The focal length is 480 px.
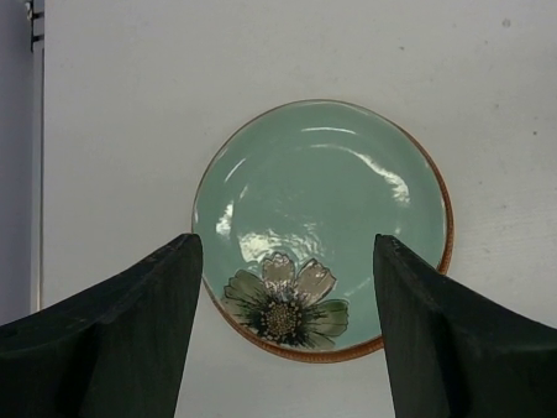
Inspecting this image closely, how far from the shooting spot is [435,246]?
354mm

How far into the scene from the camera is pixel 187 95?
0.47 meters

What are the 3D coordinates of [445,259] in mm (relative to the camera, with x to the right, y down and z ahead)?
(123, 37, 350)

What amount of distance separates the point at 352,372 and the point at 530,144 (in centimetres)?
24.1

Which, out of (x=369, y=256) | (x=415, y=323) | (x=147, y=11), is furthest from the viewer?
(x=147, y=11)

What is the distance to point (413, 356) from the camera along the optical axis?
9.8 centimetres

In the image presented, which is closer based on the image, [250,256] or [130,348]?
[130,348]

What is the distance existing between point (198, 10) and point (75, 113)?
6.31 inches

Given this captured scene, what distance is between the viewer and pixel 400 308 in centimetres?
11.0

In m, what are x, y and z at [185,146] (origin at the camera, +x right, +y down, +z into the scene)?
(-0.087, -0.059, 0.457)

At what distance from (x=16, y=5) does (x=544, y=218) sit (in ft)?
1.92

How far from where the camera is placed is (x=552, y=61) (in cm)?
40.2

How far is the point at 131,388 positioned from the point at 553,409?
7.5 cm

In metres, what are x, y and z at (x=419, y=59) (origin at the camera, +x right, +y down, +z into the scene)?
(0.128, -0.135, 0.427)

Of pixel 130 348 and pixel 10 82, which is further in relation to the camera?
pixel 10 82

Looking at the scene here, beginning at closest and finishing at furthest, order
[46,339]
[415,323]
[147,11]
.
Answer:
[46,339]
[415,323]
[147,11]

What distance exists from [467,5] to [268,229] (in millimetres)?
275

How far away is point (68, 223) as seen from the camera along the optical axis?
0.47 meters

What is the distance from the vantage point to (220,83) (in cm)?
46.3

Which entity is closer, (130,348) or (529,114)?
(130,348)

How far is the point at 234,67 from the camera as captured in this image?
18.23 inches

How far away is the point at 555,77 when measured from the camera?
399 mm

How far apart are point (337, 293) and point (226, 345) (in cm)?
11.0
